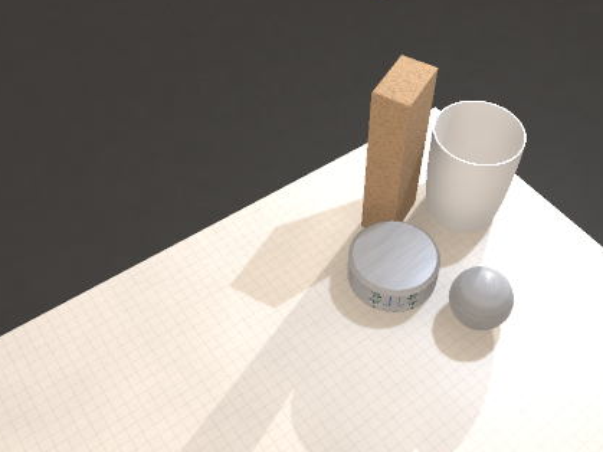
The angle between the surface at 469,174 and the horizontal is 89°.
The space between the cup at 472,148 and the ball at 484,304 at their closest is 6.4 cm.
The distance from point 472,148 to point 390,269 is 17.2 cm.
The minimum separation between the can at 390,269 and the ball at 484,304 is 1.5 cm.
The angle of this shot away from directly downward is 38°.
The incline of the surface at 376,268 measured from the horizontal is 0°.
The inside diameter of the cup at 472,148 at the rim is 8.2 cm.
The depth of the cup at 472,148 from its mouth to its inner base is 10.0 cm.
